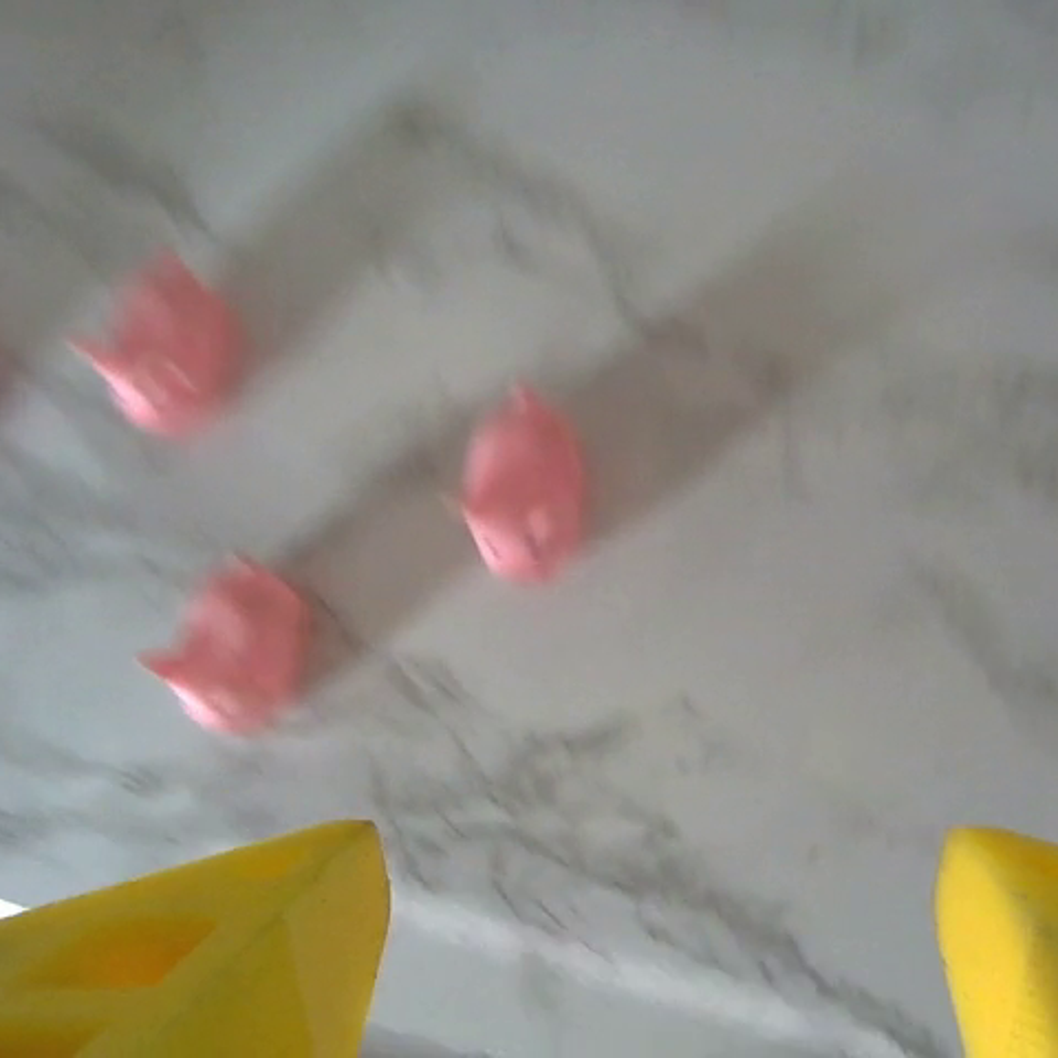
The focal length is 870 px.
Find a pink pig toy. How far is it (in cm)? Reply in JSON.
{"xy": [168, 362], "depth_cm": 24.3}
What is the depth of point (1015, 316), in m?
0.242
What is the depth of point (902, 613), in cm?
23.6
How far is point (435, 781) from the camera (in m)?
0.244
